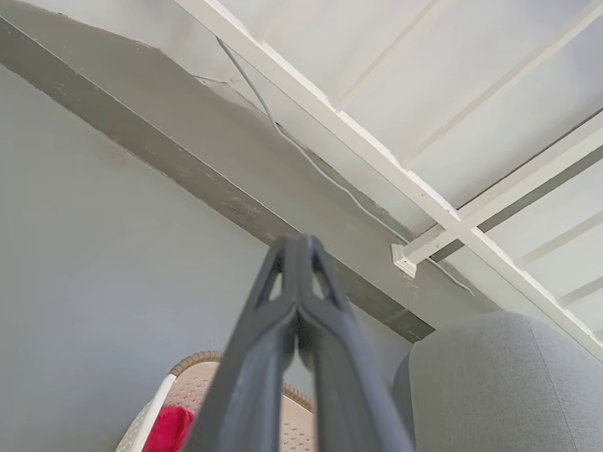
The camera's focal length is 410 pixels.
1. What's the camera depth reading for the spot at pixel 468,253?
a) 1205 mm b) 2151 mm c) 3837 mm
a) 1205 mm
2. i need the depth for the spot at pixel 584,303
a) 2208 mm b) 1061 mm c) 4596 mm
b) 1061 mm
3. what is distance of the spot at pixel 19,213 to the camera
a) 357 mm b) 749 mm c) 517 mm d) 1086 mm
c) 517 mm
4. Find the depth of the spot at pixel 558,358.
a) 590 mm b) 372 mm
a) 590 mm
